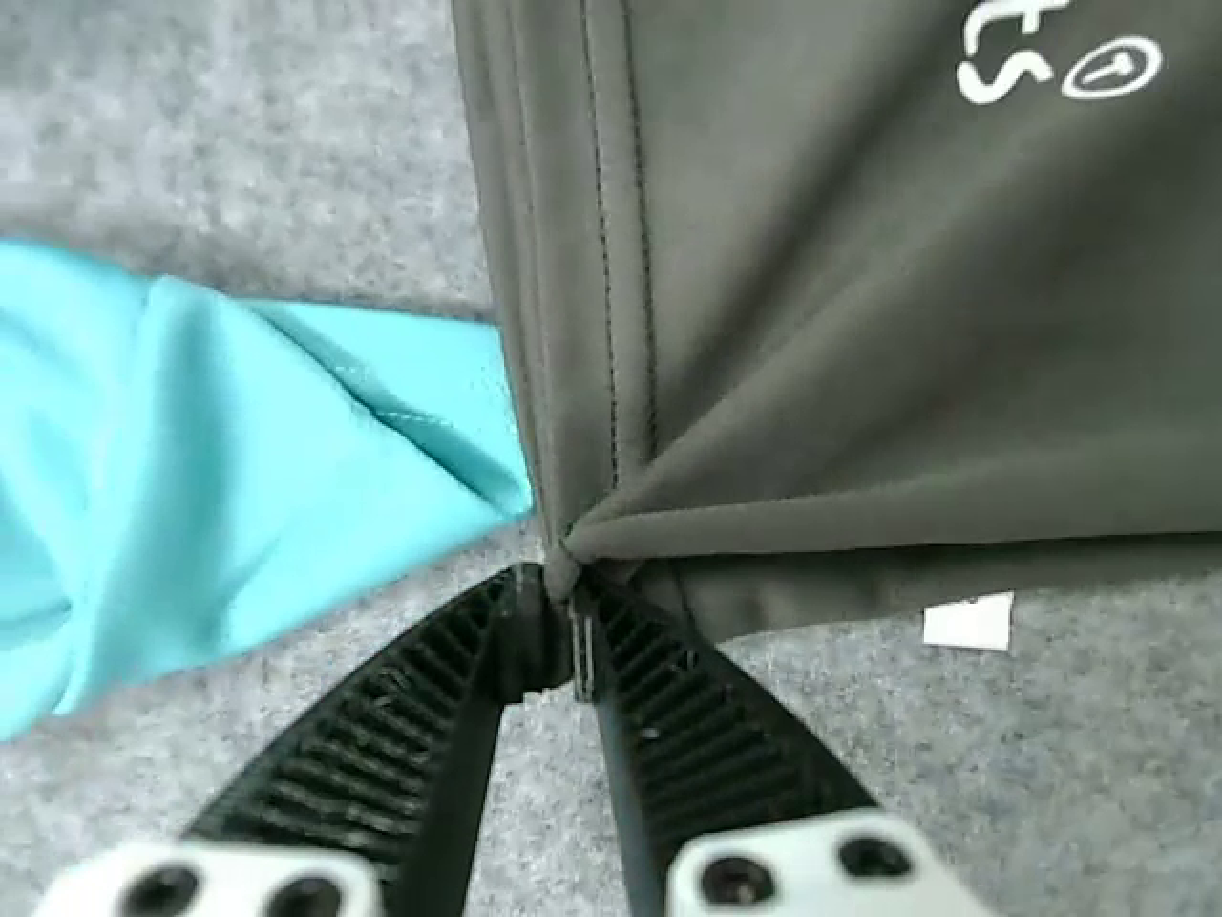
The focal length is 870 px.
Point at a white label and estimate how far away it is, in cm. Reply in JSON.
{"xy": [969, 623], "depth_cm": 14.5}
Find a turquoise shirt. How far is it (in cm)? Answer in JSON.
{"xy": [210, 442], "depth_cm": 13.5}
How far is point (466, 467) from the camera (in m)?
0.138
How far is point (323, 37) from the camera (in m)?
0.137
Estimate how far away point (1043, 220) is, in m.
0.125
